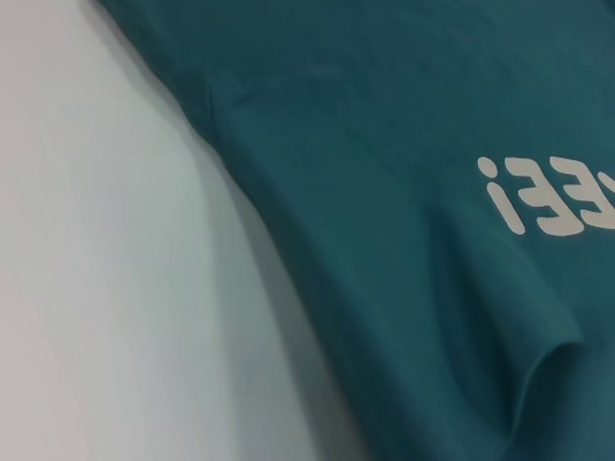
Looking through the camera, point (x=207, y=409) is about 22 centimeters away.
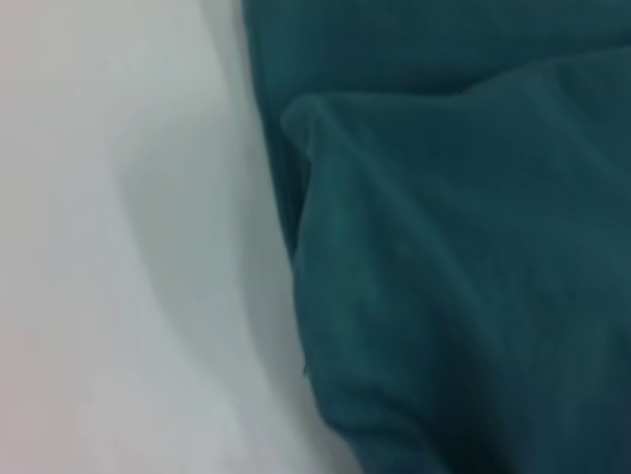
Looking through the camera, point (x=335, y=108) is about 20 centimeters away.
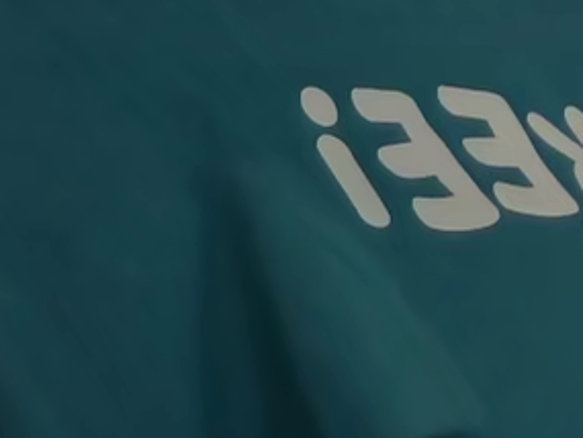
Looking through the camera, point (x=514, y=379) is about 33 centimeters away.
